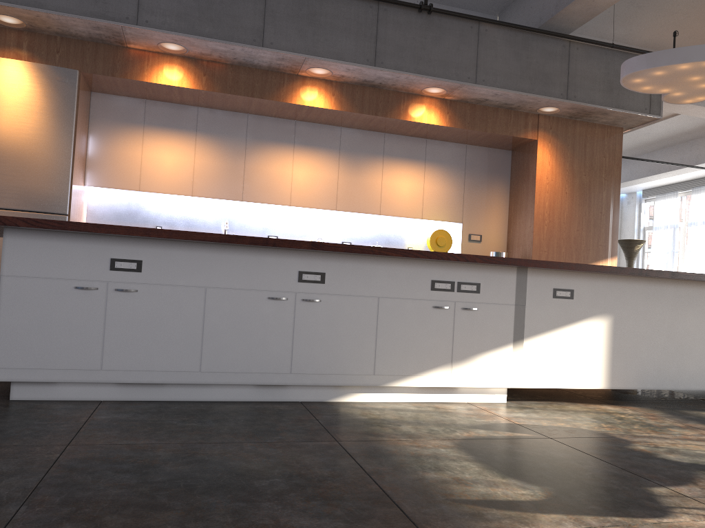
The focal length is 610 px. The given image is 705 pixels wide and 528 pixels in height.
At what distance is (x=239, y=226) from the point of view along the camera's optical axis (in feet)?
20.9

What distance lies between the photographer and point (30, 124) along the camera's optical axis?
505 centimetres

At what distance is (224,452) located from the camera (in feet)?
8.07

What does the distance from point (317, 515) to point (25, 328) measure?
222 centimetres

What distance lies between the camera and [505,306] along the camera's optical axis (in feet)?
13.2

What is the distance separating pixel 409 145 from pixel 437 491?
5079mm

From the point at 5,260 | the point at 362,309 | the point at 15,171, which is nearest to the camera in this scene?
the point at 5,260

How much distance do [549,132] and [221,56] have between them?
345 centimetres

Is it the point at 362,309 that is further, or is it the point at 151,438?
the point at 362,309

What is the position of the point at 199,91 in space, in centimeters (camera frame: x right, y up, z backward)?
(-164, 170, -558)

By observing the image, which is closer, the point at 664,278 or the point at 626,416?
the point at 626,416

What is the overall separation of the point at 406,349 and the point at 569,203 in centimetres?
361

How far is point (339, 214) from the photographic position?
21.9ft

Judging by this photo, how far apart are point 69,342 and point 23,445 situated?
0.97m

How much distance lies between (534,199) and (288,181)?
261 centimetres

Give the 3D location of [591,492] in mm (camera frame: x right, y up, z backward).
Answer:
(769, -779, -2204)

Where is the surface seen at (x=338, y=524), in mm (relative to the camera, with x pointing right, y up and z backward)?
(-115, -714, -1761)

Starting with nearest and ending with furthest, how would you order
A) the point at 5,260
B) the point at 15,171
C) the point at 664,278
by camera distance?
the point at 5,260, the point at 664,278, the point at 15,171

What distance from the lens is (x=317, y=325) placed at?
12.0 feet

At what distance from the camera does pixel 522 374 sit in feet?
13.3

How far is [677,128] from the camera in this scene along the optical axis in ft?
35.8

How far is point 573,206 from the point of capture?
21.8ft
